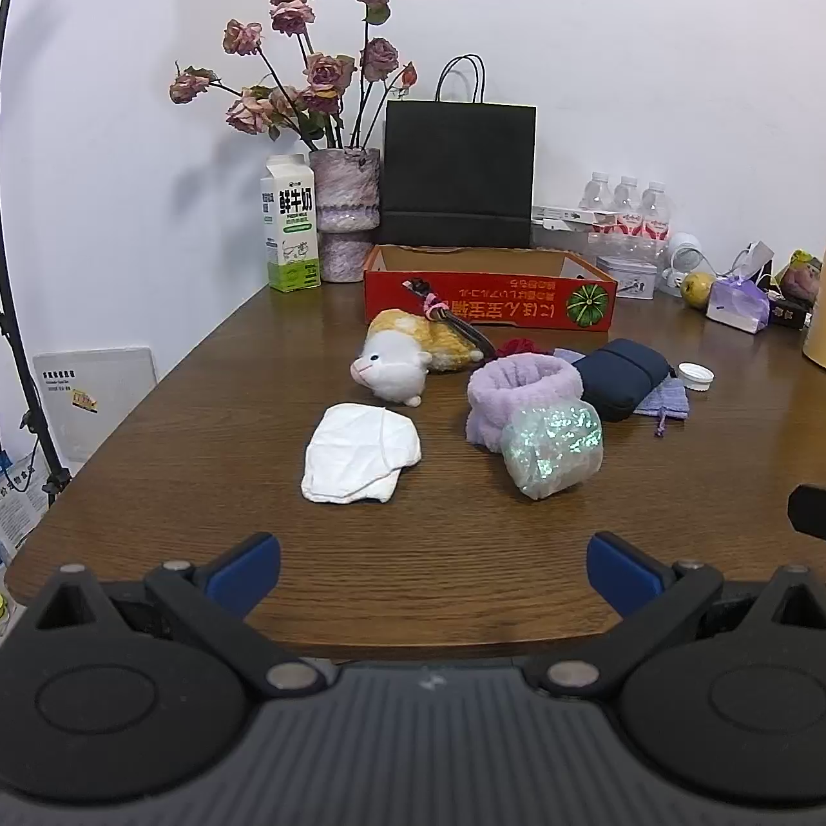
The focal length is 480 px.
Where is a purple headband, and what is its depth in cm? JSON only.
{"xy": [522, 390], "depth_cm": 32.9}
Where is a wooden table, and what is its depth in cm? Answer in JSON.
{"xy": [192, 439], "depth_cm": 35.4}
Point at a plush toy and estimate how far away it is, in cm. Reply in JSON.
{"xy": [401, 369], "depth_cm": 38.9}
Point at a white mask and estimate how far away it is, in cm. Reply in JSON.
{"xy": [361, 453], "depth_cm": 32.3}
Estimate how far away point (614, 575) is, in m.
0.119
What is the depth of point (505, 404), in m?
0.323
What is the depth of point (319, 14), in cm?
65.3
